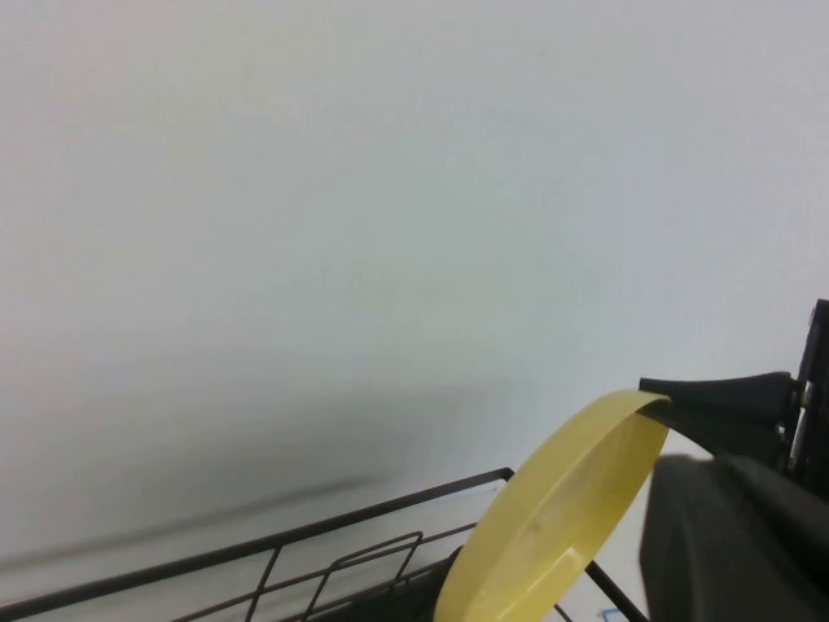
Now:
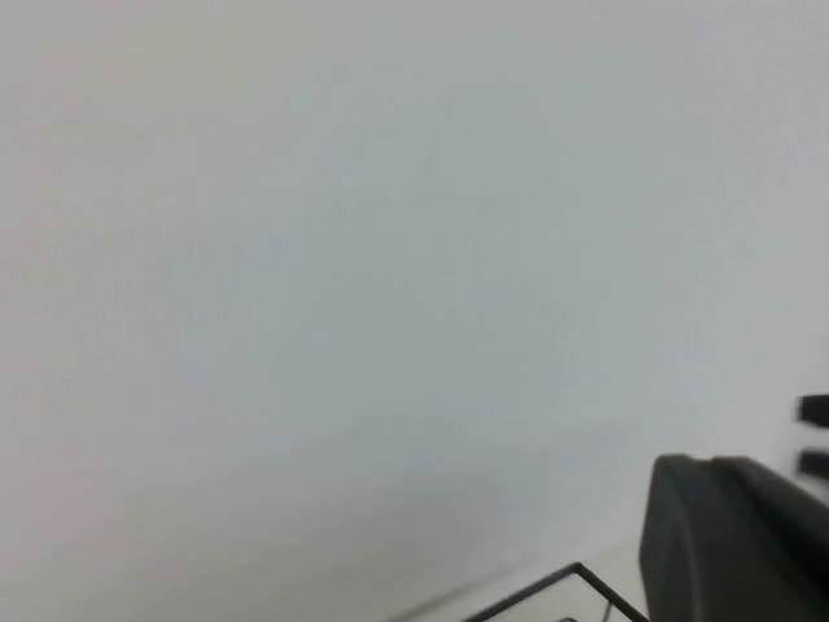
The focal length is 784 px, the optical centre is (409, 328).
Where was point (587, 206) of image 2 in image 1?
[650, 100]
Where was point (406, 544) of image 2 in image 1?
[354, 422]
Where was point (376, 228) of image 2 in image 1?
[435, 43]
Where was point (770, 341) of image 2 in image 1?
[756, 310]
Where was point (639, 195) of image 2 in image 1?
[701, 106]
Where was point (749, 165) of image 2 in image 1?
[807, 112]
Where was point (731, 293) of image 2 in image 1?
[742, 247]
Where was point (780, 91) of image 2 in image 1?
out of view
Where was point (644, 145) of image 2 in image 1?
[725, 51]
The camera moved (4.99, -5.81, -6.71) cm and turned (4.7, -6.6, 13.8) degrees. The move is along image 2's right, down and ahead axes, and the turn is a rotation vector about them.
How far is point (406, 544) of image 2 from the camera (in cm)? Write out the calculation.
Same point in image 1: (354, 422)
Lens distortion: small
With the camera's turn undone = (354, 422) rotated by (-4.7, 6.6, -13.8) degrees = (476, 487)
Shift in x = 476 - 406 = 70 px
Pixels from centre = 476 - 409 = 67 px
Depth = (focal length × move right - pixels from centre × move ahead) / shift = (784 × 4.99 - 67 × (-6.71)) / 70 = (3912.16 - (-449.57)) / 70 = 4361.73 / 70 = 62.3 cm
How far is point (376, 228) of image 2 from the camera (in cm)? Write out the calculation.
Same point in image 1: (435, 43)
Lens distortion: small
With the camera's turn undone = (435, 43) rotated by (-4.7, 6.6, -13.8) degrees = (463, 103)
Shift in y = 103 - 228 = -125 px
Pixels from centre = 103 - 328 = -225 px
Depth = (focal length × move down - pixels from centre × move ahead) / shift = (784 × (-5.81) - (-225) × (-6.71)) / (-125) = (-4555.04 - 1509.75) / (-125) = -6064.79 / (-125) = 48.5 cm
